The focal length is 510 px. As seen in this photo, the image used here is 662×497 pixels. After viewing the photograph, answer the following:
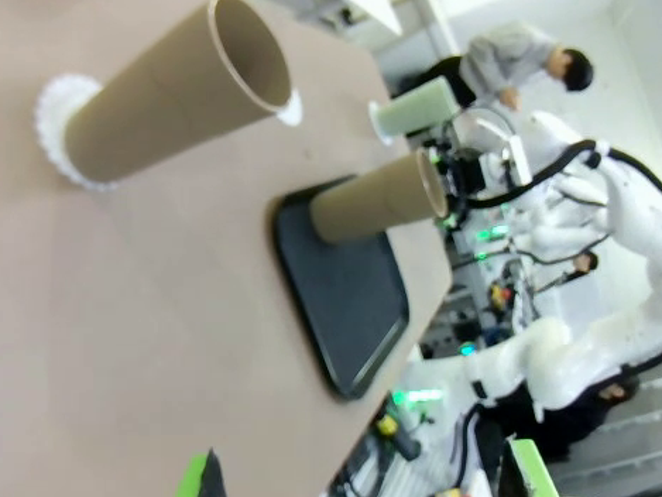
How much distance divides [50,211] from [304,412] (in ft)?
1.087

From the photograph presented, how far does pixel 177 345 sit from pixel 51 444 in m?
0.142

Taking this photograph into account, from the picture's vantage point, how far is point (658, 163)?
165.19 inches

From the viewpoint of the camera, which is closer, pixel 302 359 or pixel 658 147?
pixel 302 359

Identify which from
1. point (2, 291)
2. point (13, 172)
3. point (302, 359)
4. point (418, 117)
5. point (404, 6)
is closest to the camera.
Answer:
point (2, 291)

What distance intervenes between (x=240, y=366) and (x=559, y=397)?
2.560ft

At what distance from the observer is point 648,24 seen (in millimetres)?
3618

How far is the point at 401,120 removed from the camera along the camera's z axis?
102.9 centimetres

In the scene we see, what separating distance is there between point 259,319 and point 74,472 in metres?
0.254

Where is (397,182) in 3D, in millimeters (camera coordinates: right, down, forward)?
(77, -77, 595)

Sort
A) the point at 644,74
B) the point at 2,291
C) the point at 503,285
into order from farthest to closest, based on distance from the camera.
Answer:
the point at 644,74 → the point at 503,285 → the point at 2,291

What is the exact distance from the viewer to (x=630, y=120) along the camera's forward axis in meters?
4.266

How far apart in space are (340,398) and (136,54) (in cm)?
44.5

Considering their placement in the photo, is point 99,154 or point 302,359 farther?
point 302,359

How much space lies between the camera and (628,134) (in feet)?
14.064

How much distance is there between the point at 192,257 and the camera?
442mm

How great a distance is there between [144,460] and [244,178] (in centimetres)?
32.2

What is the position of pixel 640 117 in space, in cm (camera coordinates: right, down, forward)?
(296.1, -129.8, 421.7)

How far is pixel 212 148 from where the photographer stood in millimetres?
514

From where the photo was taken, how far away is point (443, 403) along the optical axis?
1114 mm

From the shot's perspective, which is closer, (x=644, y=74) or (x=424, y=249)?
(x=424, y=249)

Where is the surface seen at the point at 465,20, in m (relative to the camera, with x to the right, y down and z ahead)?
(1.086, -1.859, 3.805)

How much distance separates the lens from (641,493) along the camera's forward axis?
2.988 meters
